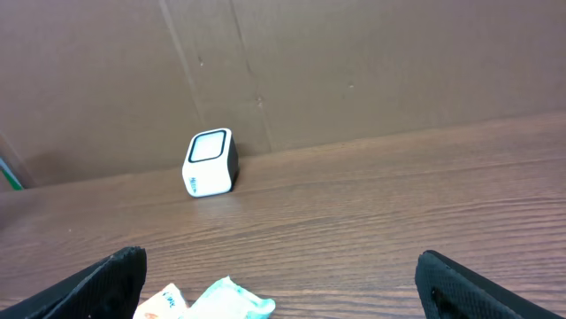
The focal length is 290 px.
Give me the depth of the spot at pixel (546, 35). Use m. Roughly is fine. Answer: Approximately 0.48 metres
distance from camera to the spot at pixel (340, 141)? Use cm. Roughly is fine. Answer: Approximately 62 centimetres
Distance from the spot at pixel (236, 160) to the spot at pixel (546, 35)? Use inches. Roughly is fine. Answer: Approximately 23 inches
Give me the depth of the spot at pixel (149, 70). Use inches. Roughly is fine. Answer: Approximately 25 inches
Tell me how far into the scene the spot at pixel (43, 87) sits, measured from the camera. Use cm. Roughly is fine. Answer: Approximately 71 centimetres
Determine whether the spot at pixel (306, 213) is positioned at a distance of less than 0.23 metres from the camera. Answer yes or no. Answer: No
